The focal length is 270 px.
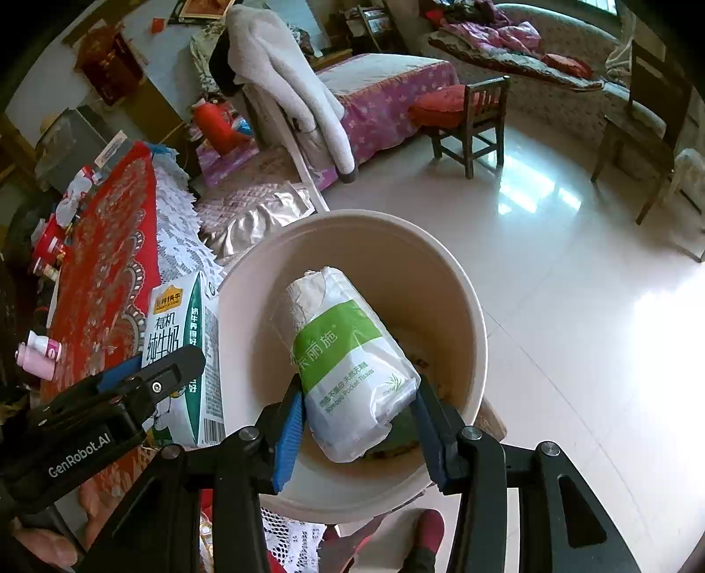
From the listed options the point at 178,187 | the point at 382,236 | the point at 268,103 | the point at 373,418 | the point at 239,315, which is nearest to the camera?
the point at 373,418

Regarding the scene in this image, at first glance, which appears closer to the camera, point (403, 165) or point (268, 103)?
point (268, 103)

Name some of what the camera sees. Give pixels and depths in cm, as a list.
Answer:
- soft tissue pack (353, 366): 10.1 cm
- round bin (467, 318): 17.0 cm

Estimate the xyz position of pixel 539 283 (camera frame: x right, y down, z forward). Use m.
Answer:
(0.676, -0.111, 0.826)

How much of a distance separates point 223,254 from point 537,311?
3.386 feet

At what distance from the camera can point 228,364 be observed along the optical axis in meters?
0.275

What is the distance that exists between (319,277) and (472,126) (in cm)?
115.6

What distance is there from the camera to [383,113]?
1.113 meters

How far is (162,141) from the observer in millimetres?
1734

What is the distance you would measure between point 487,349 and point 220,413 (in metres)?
0.173

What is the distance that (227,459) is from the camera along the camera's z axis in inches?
2.44

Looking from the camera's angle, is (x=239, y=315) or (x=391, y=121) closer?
(x=239, y=315)

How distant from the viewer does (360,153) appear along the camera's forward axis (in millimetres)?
1243

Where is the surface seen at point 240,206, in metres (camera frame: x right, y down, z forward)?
(-0.347, -0.324, 0.732)

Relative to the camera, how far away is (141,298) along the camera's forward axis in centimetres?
25.6

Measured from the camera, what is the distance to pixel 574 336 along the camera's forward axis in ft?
2.319

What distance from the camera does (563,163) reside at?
0.989m

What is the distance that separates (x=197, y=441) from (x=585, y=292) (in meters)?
1.151
